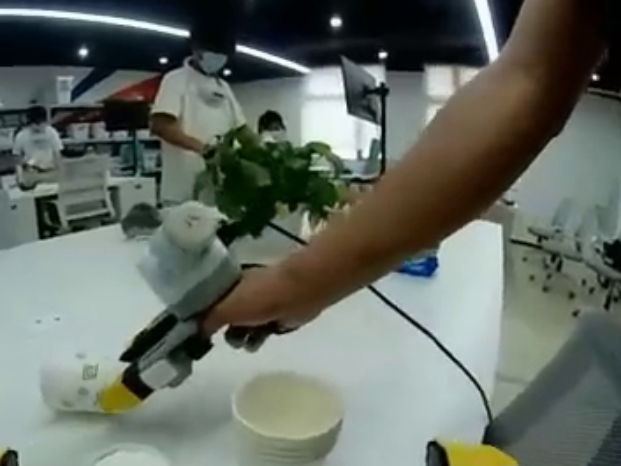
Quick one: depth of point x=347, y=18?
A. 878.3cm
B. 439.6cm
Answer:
B
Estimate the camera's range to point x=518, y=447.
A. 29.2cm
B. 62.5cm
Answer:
A
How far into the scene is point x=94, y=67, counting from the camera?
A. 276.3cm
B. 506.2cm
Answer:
B
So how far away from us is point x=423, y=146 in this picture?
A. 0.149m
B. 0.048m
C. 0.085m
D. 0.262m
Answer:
D
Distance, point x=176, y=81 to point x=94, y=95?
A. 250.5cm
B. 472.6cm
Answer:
B
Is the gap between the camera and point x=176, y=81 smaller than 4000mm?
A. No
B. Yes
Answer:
B
